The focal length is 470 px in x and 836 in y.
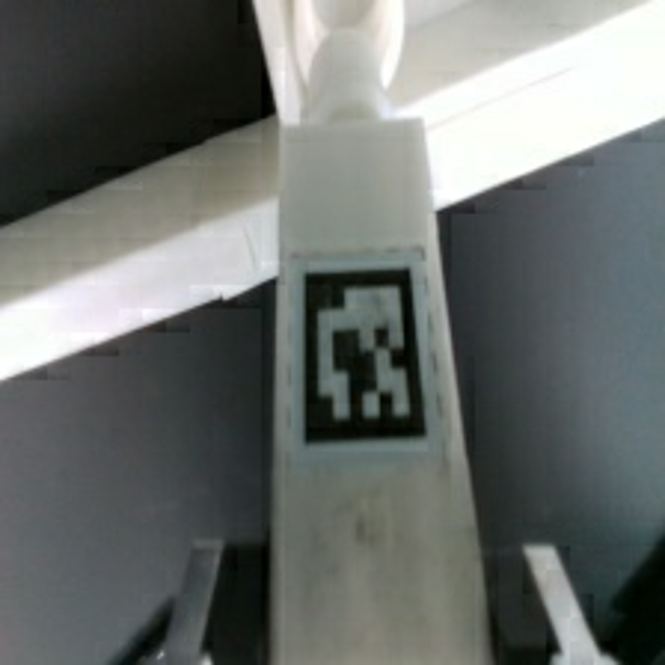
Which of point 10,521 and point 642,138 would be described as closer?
point 642,138

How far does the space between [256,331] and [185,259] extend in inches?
2.58

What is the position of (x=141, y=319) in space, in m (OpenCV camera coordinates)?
(-0.076, -0.002, 0.181)

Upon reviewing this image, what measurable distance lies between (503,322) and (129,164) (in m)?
0.183

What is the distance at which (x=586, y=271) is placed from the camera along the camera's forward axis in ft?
0.770

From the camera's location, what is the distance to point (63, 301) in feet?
0.573

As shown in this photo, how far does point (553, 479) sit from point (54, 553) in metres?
0.328

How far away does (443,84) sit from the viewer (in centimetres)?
15.5

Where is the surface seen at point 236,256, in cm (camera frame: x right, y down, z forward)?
(-3.7, -1.5, 17.3)

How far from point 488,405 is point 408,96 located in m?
0.151

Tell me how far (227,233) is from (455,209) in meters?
0.103

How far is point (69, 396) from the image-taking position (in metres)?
0.244

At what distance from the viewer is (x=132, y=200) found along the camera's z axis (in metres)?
0.183

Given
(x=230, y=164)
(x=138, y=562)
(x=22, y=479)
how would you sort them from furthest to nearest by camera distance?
(x=138, y=562)
(x=22, y=479)
(x=230, y=164)

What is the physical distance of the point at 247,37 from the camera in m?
0.170

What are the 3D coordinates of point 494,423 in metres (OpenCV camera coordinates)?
(0.094, 0.032, 0.282)

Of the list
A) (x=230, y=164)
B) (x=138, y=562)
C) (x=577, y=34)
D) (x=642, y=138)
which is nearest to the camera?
(x=577, y=34)

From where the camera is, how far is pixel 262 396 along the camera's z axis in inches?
10.05

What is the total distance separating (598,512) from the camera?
1.103 ft

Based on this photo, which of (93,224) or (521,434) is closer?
(93,224)

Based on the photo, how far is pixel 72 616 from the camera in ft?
1.113

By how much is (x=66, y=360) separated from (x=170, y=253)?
9.9cm

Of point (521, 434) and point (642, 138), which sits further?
point (521, 434)
